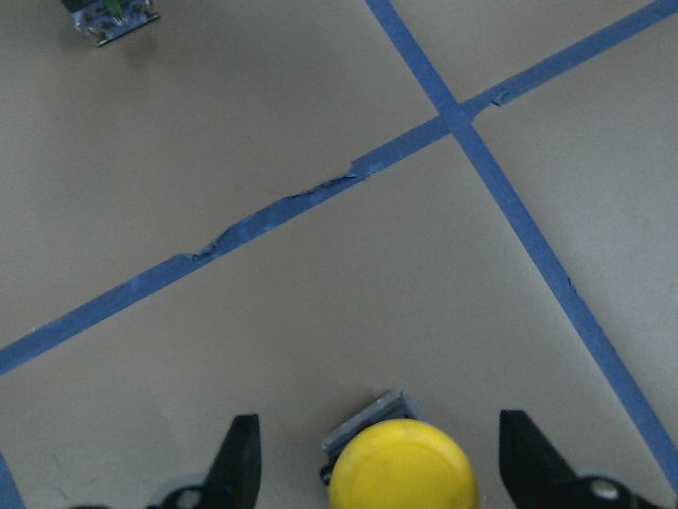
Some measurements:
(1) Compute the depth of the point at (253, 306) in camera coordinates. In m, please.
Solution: The depth is 0.207 m.
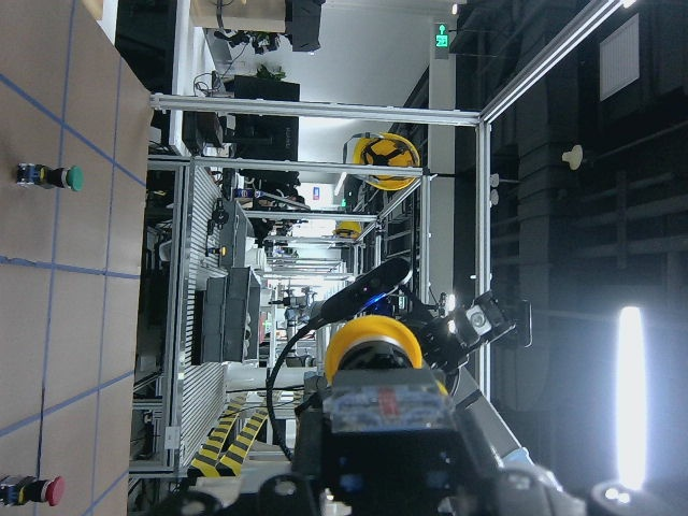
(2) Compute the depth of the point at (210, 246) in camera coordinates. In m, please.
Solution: The depth is 2.170 m.
